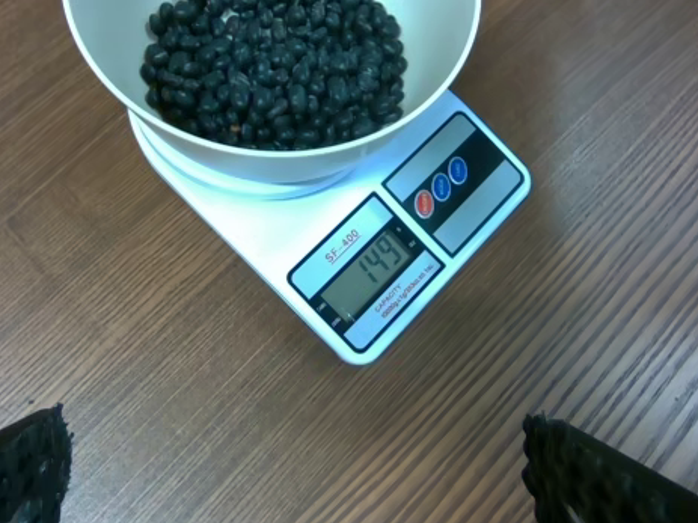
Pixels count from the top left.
[INFO] the spot at pixel (x=600, y=201) or the spot at pixel (x=166, y=357) in front: The spot at pixel (x=166, y=357)
[INFO] the spot at pixel (x=150, y=425) or the spot at pixel (x=61, y=434) in front: The spot at pixel (x=61, y=434)
[INFO] the spot at pixel (x=36, y=401) or the spot at pixel (x=17, y=80) in front: The spot at pixel (x=36, y=401)
